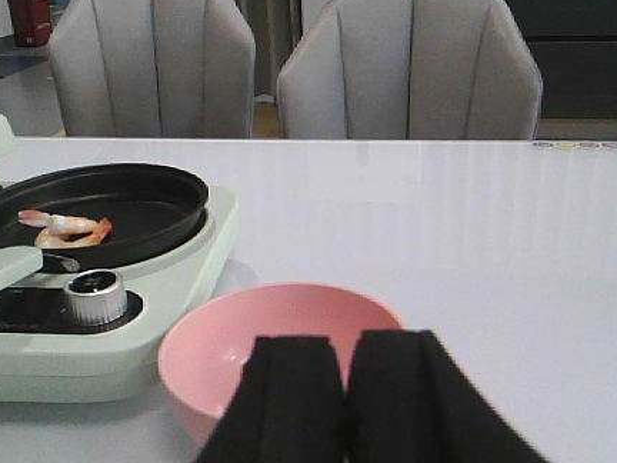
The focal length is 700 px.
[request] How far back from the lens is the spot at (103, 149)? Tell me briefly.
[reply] The depth of the spot at (103, 149) is 89.3 centimetres.
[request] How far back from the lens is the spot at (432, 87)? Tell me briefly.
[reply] The depth of the spot at (432, 87) is 132.2 centimetres.
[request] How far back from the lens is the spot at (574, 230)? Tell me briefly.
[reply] The depth of the spot at (574, 230) is 63.9 centimetres.
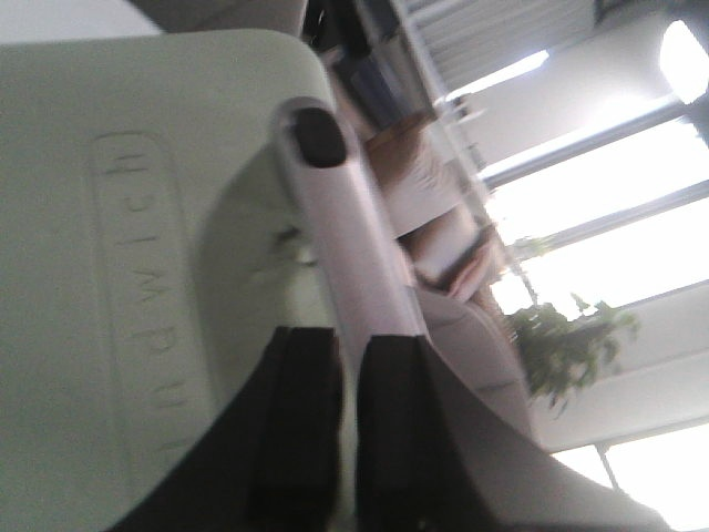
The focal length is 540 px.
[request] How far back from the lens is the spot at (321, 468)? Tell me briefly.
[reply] The depth of the spot at (321, 468) is 7.2 centimetres.
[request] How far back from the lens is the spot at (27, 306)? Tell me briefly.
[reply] The depth of the spot at (27, 306) is 14.1 centimetres.
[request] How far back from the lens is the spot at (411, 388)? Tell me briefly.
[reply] The depth of the spot at (411, 388) is 9.7 centimetres.
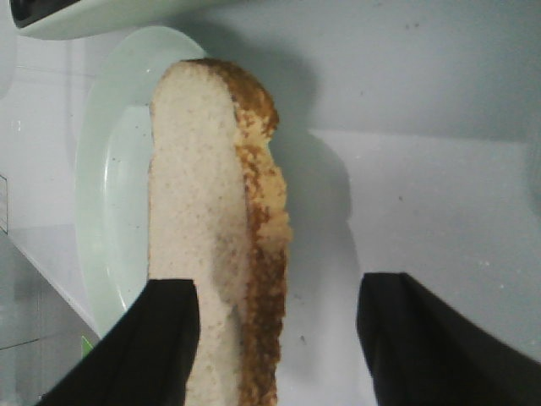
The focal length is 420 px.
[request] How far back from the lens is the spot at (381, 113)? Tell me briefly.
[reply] The depth of the spot at (381, 113) is 13.7 centimetres.
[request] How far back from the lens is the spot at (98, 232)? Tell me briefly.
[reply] The depth of the spot at (98, 232) is 27.6 centimetres.
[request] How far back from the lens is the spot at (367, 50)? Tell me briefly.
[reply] The depth of the spot at (367, 50) is 14.0 centimetres.
